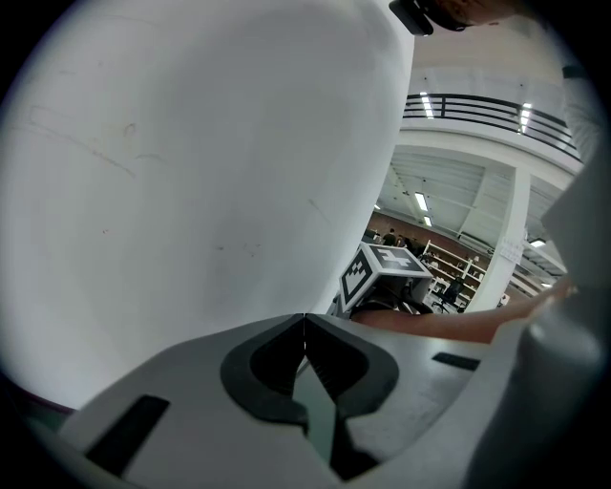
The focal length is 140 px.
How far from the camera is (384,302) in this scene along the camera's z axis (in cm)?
17.0
